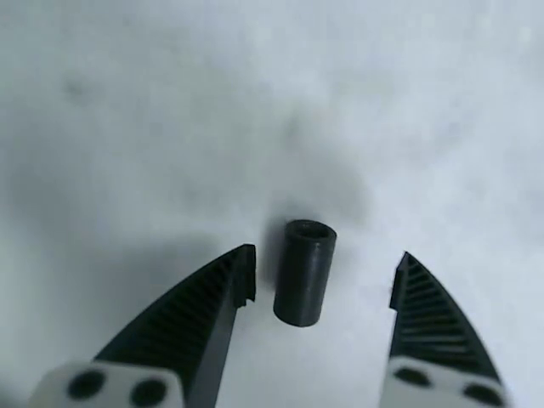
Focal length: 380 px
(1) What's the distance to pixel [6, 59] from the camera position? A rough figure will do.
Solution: Around 5 inches.
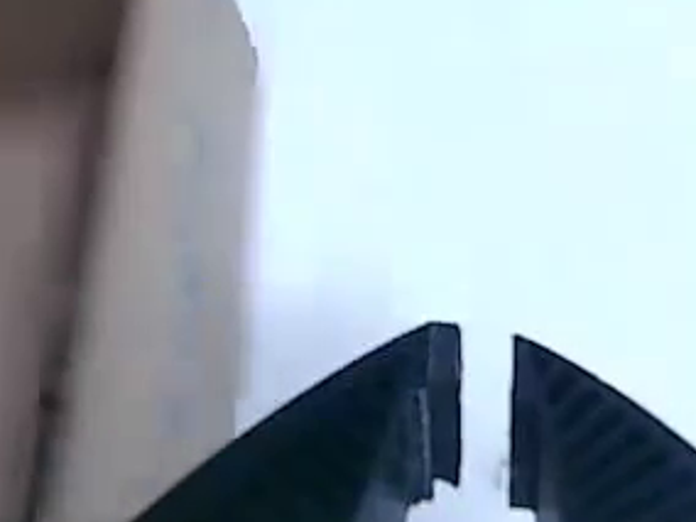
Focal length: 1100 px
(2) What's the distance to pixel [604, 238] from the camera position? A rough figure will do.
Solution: Around 8 inches.
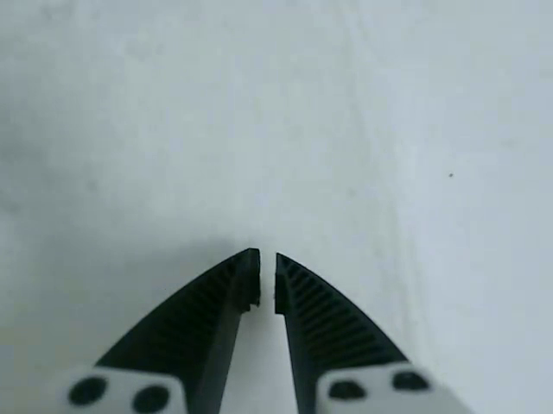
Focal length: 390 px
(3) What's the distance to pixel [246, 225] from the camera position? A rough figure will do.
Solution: Around 6 inches.
